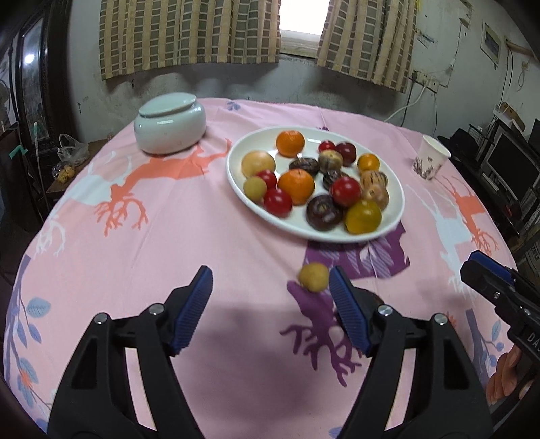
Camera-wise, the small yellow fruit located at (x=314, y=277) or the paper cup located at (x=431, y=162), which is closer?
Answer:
The small yellow fruit
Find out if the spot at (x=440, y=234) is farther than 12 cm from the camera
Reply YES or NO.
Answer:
YES
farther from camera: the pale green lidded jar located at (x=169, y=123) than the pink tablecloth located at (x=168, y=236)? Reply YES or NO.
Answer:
YES
